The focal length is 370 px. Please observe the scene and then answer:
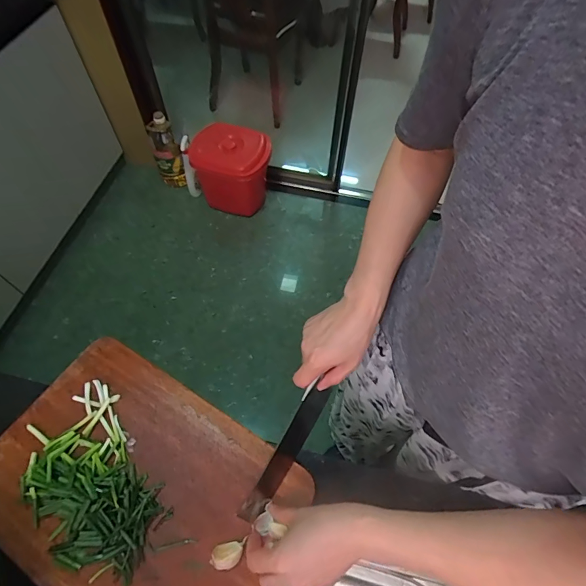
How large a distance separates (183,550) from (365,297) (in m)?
0.380

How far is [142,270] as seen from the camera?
156.1 cm

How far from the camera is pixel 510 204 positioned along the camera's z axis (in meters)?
0.219

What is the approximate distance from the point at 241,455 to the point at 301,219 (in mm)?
1467

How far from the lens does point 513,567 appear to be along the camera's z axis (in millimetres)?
282

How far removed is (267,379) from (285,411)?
13.4 cm

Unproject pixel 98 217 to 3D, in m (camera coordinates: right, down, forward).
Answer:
(-0.878, -0.339, 1.682)

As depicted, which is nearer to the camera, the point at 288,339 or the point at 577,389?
the point at 577,389

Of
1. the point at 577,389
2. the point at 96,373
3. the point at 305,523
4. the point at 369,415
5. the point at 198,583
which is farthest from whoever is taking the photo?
the point at 369,415

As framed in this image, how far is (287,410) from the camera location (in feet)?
4.376

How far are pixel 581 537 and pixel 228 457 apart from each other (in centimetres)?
37.9

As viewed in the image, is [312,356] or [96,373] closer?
[312,356]

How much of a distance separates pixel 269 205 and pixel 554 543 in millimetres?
1709

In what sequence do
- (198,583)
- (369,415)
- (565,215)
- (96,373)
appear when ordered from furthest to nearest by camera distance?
(369,415) → (96,373) → (198,583) → (565,215)

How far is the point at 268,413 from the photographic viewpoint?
1319mm

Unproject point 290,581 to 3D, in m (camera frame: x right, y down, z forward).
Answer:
(-0.003, 0.295, 0.381)

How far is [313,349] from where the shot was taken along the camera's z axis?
1.491 feet

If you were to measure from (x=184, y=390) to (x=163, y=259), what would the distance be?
44.76 inches

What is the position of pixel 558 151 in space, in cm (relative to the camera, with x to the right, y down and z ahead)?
(13.5, -7.2, 19.0)

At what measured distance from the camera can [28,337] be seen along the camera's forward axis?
1.337 metres

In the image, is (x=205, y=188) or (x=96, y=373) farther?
(x=205, y=188)

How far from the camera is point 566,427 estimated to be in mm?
246

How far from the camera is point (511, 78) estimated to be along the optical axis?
0.204m
